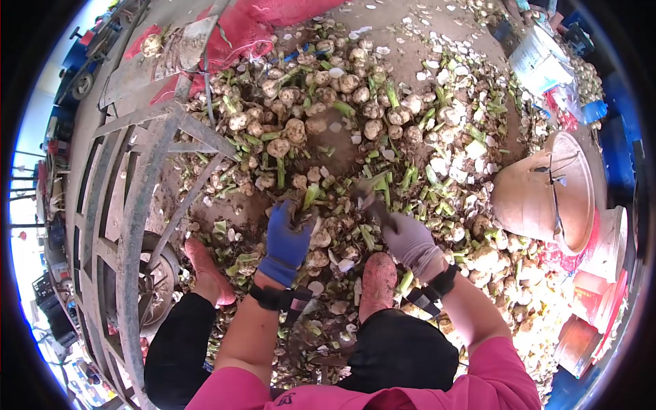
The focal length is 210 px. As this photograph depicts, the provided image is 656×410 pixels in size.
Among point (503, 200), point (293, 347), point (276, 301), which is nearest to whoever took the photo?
point (276, 301)

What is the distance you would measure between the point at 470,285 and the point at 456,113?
16.82 inches

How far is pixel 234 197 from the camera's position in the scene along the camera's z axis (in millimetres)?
582

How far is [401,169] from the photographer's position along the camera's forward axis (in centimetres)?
52.3

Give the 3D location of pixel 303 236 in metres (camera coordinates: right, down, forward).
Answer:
(-0.043, 0.038, 0.334)

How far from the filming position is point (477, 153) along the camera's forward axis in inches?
18.53

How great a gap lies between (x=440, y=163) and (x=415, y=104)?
17.5 centimetres

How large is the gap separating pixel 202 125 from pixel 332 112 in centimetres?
34.1

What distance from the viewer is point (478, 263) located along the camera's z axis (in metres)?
0.400

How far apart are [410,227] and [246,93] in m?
0.611

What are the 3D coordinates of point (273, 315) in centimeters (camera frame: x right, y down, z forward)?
(-9.1, 16.4, 29.8)

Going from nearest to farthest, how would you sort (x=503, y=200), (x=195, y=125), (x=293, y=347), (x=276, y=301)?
1. (x=276, y=301)
2. (x=195, y=125)
3. (x=503, y=200)
4. (x=293, y=347)

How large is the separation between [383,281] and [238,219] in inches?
17.34

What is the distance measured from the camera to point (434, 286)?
32.1 cm

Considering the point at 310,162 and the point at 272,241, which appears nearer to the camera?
the point at 272,241

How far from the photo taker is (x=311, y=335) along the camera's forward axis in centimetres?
52.4

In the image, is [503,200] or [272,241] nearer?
[272,241]

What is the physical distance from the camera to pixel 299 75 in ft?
1.749

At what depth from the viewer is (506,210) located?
1.369ft

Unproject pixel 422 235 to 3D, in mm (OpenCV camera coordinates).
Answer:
(171, 42, 364)

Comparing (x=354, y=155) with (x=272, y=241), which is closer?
(x=272, y=241)

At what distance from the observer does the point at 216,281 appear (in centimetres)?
50.0

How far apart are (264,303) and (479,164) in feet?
2.110
